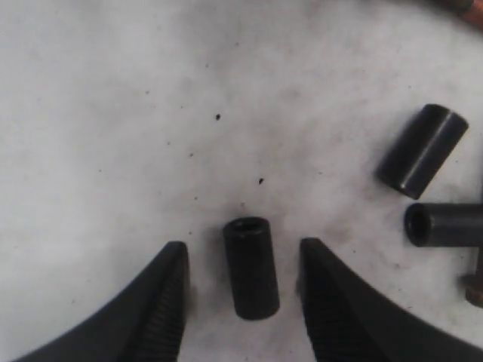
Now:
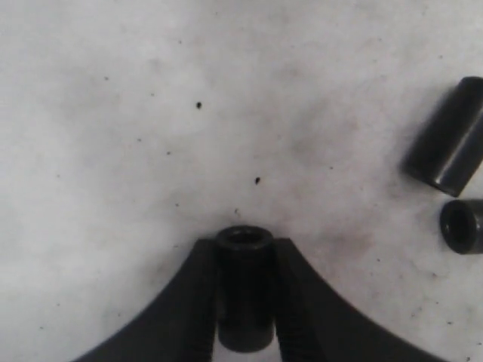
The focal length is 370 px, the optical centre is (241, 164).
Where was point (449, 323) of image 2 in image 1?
[409, 307]
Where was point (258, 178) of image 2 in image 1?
[262, 179]
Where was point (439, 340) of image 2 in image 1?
hidden
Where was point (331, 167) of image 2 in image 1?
[320, 172]
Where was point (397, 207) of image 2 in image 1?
[371, 206]
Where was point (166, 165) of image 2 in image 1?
[187, 165]
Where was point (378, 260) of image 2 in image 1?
[354, 250]
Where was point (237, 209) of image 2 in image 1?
[243, 203]
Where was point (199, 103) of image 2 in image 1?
[218, 115]
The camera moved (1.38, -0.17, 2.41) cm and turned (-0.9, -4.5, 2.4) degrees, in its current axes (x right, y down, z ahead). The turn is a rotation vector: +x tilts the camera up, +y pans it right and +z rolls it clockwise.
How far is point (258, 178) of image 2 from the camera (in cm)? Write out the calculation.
In image 1: (262, 179)
Lens distortion: small
Without the rotation = (262, 179) rotated by (0.9, 4.5, -2.4) degrees = (292, 172)
Shift in x = 292 - 258 = 34 px
Pixels from centre = 292 - 241 = 51 px
Depth = (focal length · move right - pixels from centre · move ahead) / shift = (370 · 1.38 - 51 · 2.41) / 34 = (510.6 - 122.91) / 34 = 387.69 / 34 = 11.4 cm
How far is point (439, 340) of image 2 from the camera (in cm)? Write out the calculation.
In image 1: hidden, so can't triangulate
Estimated depth ≈ 14.0 cm
